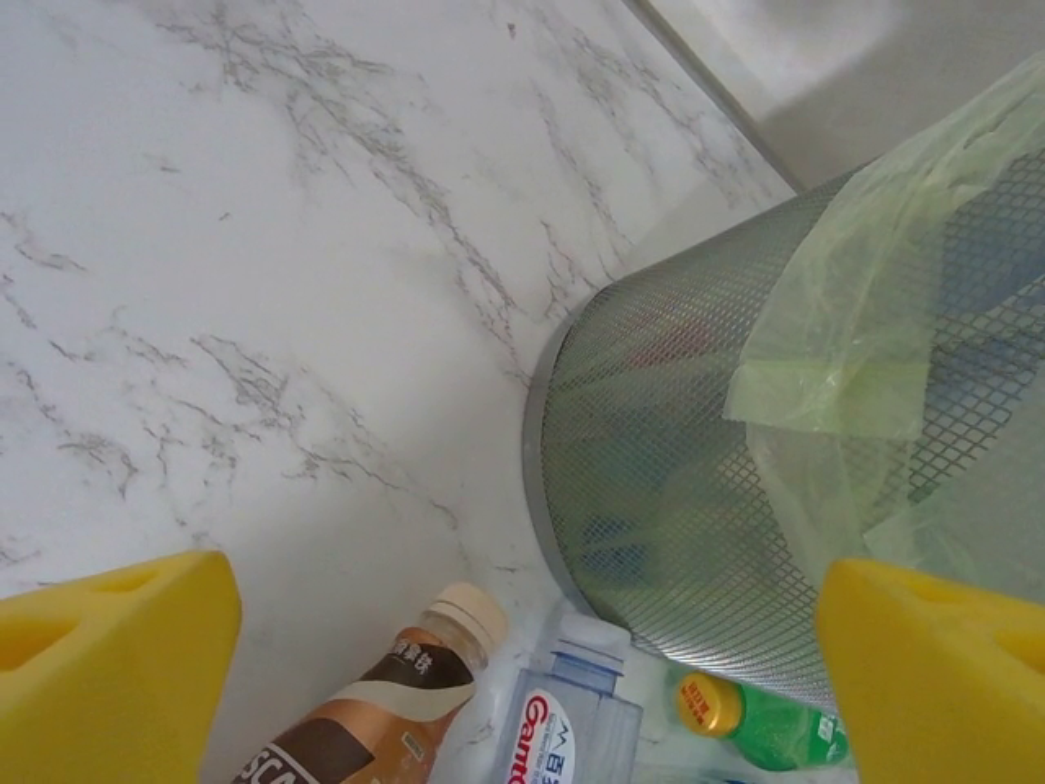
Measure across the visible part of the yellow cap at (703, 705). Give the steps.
Real size ≈ 3.3 cm
Opposite edges: (676, 705), (742, 705)
Apparent size = 742 − 676 = 66 px
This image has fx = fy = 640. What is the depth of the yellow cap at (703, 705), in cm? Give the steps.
Distance = focal length × real size ÷ apparent size = 640 × 3.3 ÷ 66 = 32.0 cm
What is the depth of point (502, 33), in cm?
34.9
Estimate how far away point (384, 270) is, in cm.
28.7
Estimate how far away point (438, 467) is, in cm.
28.7
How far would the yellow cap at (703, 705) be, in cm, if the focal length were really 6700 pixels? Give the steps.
Distance = focal length × real size ÷ apparent size = 6700 × 3.3 ÷ 66 = 335.0 cm
